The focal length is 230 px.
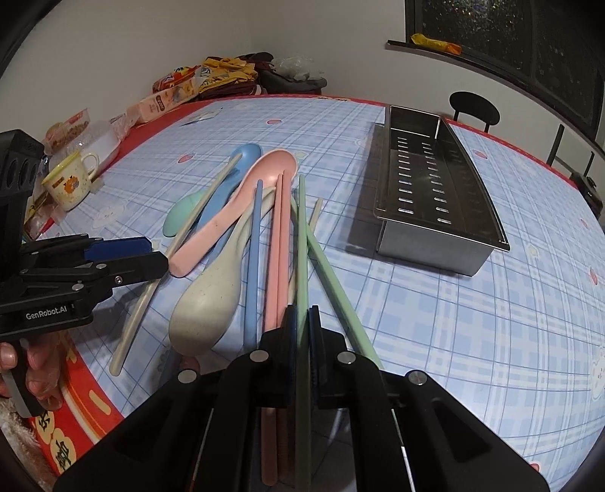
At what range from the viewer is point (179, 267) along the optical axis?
15.1 cm

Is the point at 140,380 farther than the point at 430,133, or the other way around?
the point at 430,133

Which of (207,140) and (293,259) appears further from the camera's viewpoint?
(207,140)

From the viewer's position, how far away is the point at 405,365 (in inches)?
4.32

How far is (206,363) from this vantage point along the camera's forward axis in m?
0.117

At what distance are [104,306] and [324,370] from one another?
190 millimetres

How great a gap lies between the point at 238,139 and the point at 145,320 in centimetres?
28.6

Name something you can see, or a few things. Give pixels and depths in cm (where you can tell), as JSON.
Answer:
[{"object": "mug", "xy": [72, 182]}, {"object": "black chair", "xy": [475, 108], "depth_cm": 64.3}, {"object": "perforated steel utensil tray", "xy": [435, 197], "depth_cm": 19.9}, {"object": "green chopstick", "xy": [301, 242], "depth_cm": 15.7}]

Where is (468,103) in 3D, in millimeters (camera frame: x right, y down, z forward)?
(723, -641, 650)

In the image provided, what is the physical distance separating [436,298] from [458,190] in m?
0.138

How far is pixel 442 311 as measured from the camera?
12.7 centimetres

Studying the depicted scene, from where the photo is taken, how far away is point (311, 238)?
164 millimetres

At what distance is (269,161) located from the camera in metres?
0.201

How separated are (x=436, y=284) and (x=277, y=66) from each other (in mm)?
1132

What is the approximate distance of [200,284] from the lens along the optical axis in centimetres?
12.0

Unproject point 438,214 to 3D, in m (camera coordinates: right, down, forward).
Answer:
(0.124, -0.033, 0.182)

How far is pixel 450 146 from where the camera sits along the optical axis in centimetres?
23.2

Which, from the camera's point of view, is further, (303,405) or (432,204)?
(432,204)
